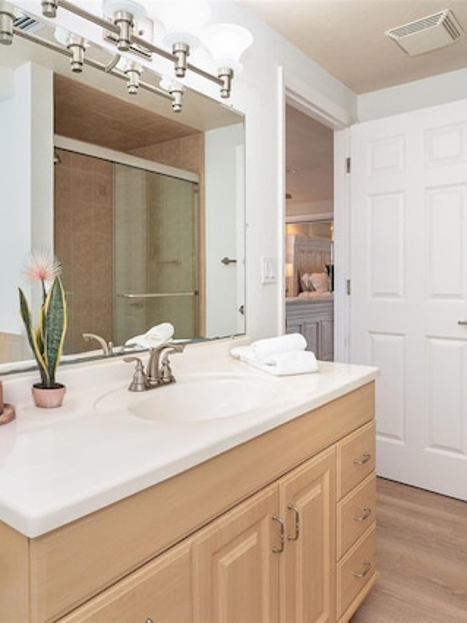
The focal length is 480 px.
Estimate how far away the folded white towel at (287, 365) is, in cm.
153.3
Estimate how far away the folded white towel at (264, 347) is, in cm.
162.8
